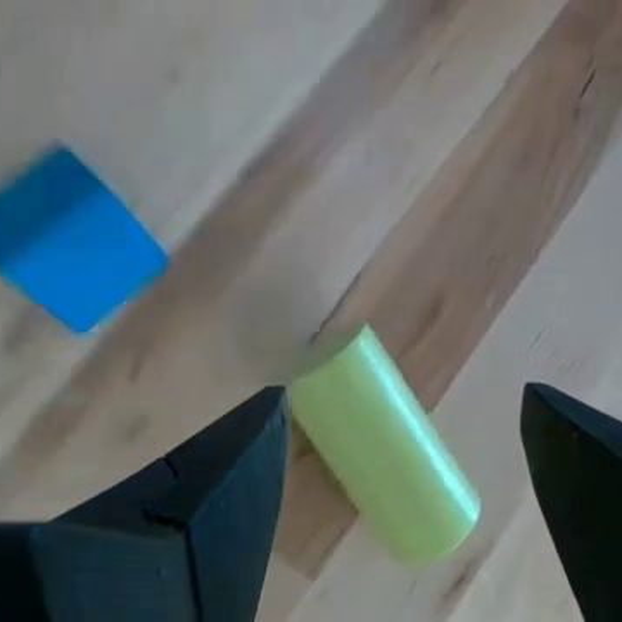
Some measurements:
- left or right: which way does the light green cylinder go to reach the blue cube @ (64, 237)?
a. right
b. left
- b.
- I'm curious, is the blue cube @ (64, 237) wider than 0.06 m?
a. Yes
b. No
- b.
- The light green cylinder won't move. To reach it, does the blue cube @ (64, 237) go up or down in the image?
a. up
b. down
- b.
